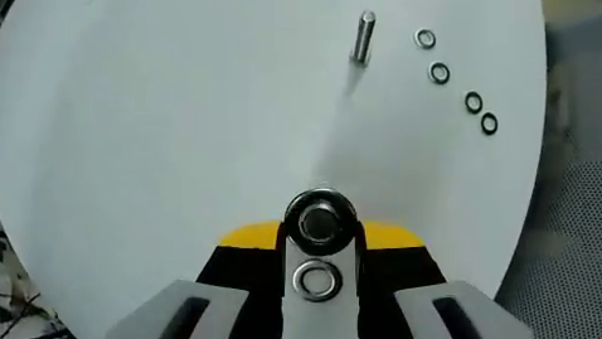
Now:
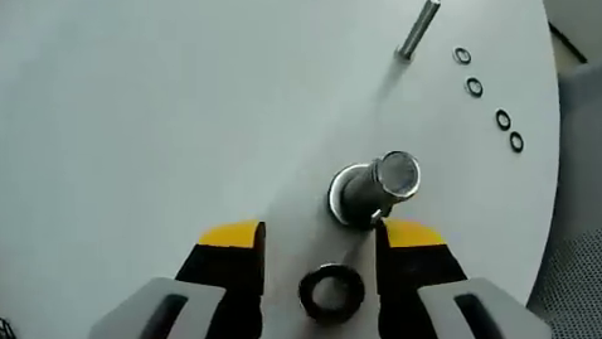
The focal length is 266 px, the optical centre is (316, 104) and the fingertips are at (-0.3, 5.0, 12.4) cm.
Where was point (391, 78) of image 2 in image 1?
[350, 84]
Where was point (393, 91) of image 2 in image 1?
[354, 96]
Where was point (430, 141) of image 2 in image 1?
[395, 140]
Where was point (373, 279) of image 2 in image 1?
[353, 281]
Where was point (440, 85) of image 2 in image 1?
[401, 78]
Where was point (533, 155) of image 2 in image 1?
[508, 135]
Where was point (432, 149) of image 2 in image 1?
[399, 146]
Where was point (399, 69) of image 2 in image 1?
[357, 73]
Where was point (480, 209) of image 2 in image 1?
[449, 199]
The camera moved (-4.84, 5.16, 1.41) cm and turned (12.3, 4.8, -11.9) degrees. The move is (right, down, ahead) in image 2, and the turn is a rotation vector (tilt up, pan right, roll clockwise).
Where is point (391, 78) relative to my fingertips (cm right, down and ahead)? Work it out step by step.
Match in image 1: (350, 84)
Lens distortion: small
Without the rotation = (350, 84) rotated by (-12.3, -4.8, 11.9) degrees = (325, 146)
Shift in y = 146 - 78 = 68 px
Pixels from centre = 146 - 104 = 42 px
Depth = (focal length * move down - pixels from centre * move ahead) / shift = (266 * 5.16 - 42 * 1.41) / 68 = (1372.56 - 59.22) / 68 = 1313.34 / 68 = 19.3 cm
Right of the camera: about 5.6 cm
Down from the camera: about -1.9 cm
Offset = (right, down, depth) - fingertips = (5.6, -1.9, 19.3) - (-0.3, 5.0, 12.4) = (5.9, -6.9, 6.9) cm
Would closing now pinch that exact spot? no
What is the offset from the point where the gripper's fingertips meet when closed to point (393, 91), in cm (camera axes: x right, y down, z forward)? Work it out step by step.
Match in image 1: (354, 96)
Lens distortion: small
Without the rotation = (354, 96) rotated by (-12.3, -4.8, 11.9) degrees = (327, 159)
Shift in y = 159 - 91 = 68 px
Pixels from centre = 159 - 104 = 55 px
Depth = (focal length * move down - pixels from centre * move ahead) / shift = (266 * 5.16 - 55 * 1.41) / 68 = (1372.56 - 77.55) / 68 = 1295.01 / 68 = 19.0 cm
Right of the camera: about 5.7 cm
Down from the camera: about -0.9 cm
Offset = (right, down, depth) - fingertips = (5.7, -0.9, 19.0) - (-0.3, 5.0, 12.4) = (6.0, -5.9, 6.6) cm
Would closing now pinch that exact spot? no
